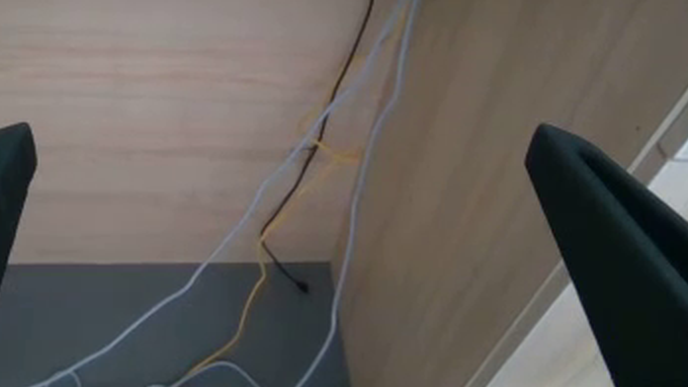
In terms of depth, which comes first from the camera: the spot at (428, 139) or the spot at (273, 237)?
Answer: Closer: the spot at (428, 139)
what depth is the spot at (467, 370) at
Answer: Roughly 771 millimeters.
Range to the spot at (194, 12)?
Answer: Close to 863 millimeters.
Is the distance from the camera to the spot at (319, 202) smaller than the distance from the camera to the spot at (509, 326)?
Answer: Nope
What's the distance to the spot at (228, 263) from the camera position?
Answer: Around 1281 millimeters.
